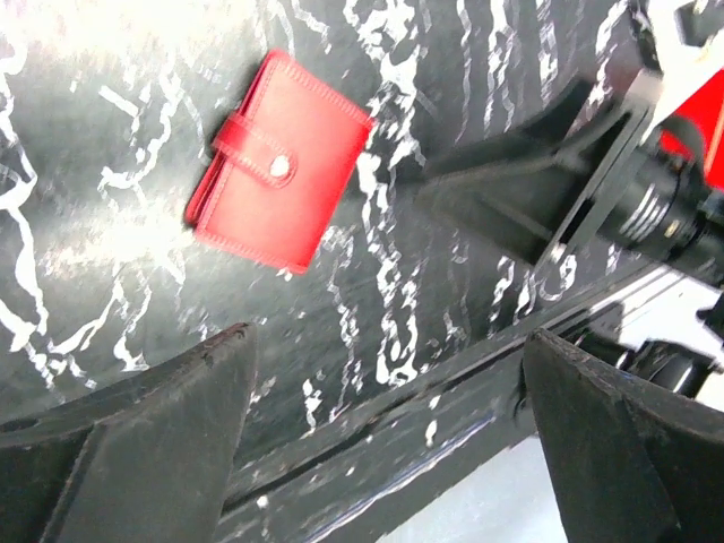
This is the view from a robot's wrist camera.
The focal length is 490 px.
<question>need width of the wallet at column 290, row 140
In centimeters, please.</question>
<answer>Roughly 7.9 cm</answer>
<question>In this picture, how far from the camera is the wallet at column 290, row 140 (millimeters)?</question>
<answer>Roughly 269 mm</answer>
